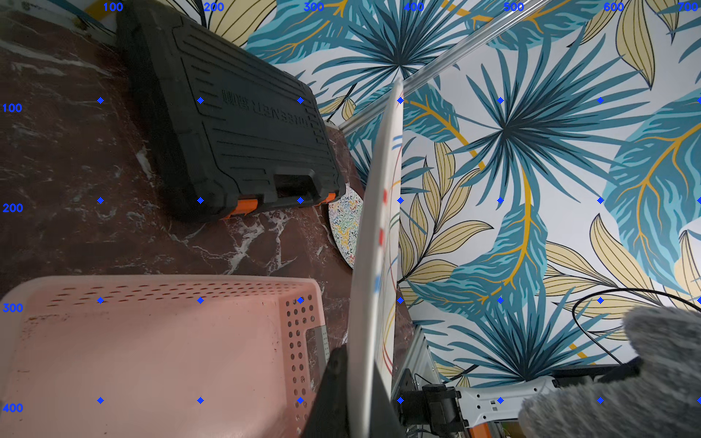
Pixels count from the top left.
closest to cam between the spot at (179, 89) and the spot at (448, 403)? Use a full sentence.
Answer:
In this photo, of the spot at (179, 89) and the spot at (448, 403), the one closer to the camera is the spot at (179, 89).
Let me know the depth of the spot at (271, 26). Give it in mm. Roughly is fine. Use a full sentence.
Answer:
Measured from the camera, the spot at (271, 26) is 439 mm away.
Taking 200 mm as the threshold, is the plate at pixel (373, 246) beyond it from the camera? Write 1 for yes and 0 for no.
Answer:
0
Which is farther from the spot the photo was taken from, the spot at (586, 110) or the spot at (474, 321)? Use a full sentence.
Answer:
Of the spot at (586, 110) and the spot at (474, 321), the one farther from the camera is the spot at (474, 321).
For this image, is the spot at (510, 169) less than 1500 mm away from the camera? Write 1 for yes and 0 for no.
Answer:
1
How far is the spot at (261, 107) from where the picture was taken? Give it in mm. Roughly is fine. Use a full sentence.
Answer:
The distance from the camera to the spot at (261, 107) is 422 mm.
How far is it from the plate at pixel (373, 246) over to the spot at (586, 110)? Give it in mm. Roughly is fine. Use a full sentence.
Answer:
The vector from the plate at pixel (373, 246) to the spot at (586, 110) has a length of 839 mm.
